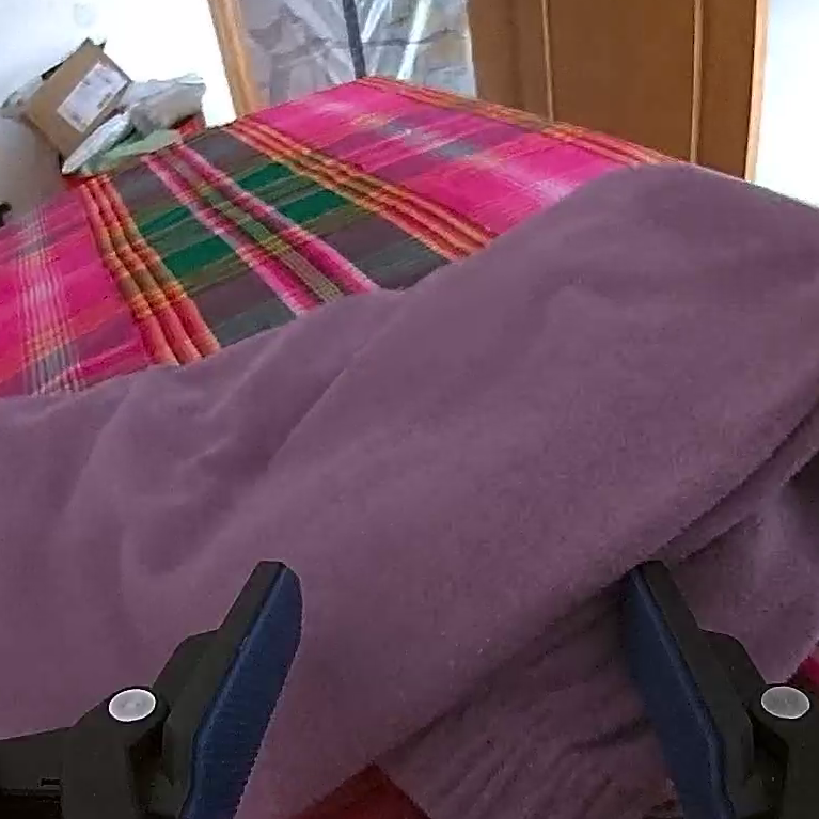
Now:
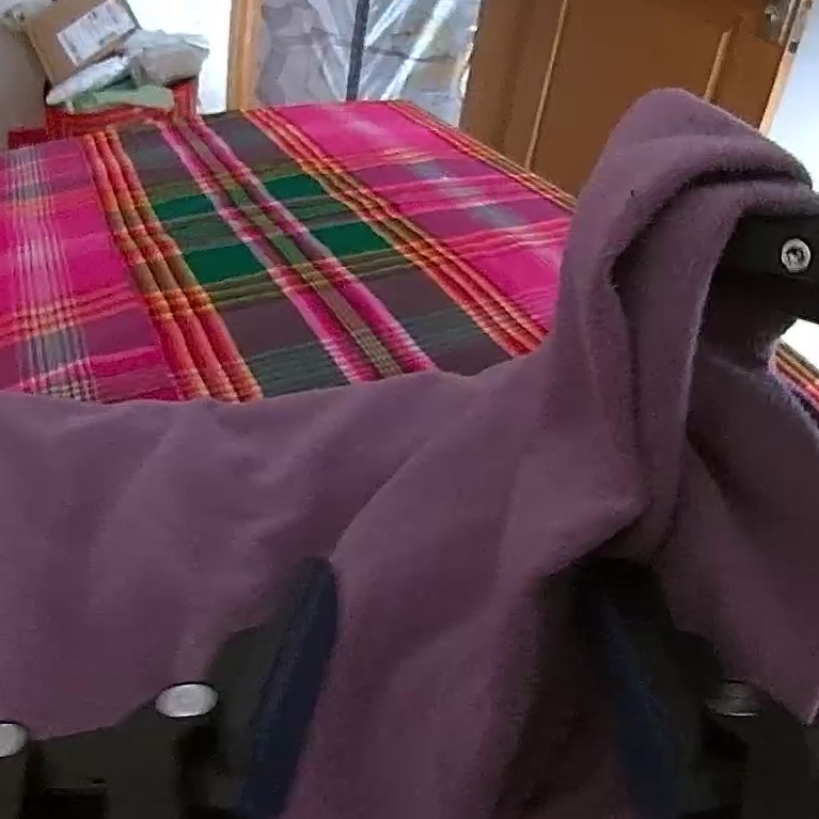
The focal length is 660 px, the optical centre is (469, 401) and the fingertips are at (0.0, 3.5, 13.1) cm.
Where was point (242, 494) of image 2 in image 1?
[189, 433]
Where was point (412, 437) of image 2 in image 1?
[343, 351]
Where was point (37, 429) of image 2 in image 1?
[21, 420]
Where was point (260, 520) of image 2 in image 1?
[203, 450]
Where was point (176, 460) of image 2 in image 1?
[133, 416]
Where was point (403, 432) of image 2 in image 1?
[335, 349]
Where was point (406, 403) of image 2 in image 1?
[339, 322]
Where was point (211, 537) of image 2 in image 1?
[161, 473]
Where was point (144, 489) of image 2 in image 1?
[106, 447]
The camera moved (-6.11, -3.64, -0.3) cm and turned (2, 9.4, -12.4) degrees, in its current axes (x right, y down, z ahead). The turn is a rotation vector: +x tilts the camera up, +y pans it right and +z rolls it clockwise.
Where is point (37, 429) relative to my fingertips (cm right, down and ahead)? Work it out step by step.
Same point in image 1: (21, 420)
Lens distortion: too large to triangulate
Depth by eye ≈ 18.4 cm
Right of the camera ≈ -14.3 cm
Down from the camera ≈ 0.9 cm
Offset = (right, down, depth) - fingertips = (-14.3, 0.9, 18.4) - (0.0, 3.5, 13.1) = (-14.3, -2.6, 5.3) cm
Between the fingers? no
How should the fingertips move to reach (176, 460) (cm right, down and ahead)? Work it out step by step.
Same point in image 1: (133, 416)
Lens distortion: too large to triangulate
Depth by eye ≈ 19.9 cm
Right of the camera ≈ -9.5 cm
Down from the camera ≈ 1.9 cm
Offset = (right, down, depth) - fingertips = (-9.5, 1.9, 19.9) - (0.0, 3.5, 13.1) = (-9.5, -1.6, 6.8) cm
Between the fingers? no
